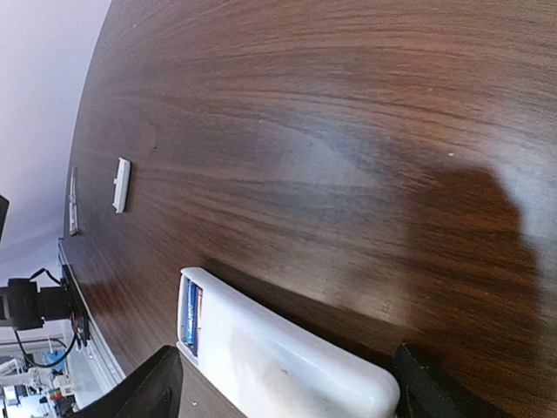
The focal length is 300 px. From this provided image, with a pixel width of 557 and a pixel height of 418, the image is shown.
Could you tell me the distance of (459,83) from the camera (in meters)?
0.084

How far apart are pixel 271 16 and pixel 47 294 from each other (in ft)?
1.752

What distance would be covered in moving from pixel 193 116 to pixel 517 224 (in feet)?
0.603

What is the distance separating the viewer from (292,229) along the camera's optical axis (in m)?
0.128

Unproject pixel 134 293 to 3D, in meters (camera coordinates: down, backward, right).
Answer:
(0.078, -0.238, -0.135)

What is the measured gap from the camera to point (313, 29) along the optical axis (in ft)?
0.405

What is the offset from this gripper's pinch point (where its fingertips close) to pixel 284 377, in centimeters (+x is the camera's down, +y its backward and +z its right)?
(0.9, -0.6, -0.1)

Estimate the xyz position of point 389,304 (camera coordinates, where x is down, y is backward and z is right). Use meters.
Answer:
(0.035, -0.099, 0.039)

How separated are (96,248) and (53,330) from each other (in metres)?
0.515

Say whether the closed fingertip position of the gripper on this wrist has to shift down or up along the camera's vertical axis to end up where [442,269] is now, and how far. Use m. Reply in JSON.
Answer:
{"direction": "up", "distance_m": 0.034}

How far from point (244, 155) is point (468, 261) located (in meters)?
0.113

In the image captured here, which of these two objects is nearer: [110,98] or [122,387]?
[122,387]

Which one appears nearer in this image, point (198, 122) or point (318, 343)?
point (318, 343)

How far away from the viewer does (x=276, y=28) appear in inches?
5.47

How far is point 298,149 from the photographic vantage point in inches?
5.00

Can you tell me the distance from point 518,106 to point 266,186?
110mm

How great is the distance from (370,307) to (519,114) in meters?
0.087

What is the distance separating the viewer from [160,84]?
0.220 m

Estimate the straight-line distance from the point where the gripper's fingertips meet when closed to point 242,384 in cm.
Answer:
3.8

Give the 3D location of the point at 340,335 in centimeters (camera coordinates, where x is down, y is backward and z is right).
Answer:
(5.2, -11.1, 2.3)

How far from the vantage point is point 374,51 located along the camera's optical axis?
104 mm

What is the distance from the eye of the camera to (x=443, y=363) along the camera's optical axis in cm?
8.3

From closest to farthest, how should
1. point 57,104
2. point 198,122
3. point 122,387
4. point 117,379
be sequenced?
point 122,387 → point 198,122 → point 117,379 → point 57,104

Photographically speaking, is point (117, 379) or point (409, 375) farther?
point (117, 379)

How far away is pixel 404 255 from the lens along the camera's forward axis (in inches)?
3.79

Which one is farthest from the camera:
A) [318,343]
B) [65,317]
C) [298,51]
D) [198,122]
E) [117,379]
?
[65,317]

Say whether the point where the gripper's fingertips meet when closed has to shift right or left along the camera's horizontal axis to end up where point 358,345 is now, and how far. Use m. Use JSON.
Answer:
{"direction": "right", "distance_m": 0.028}
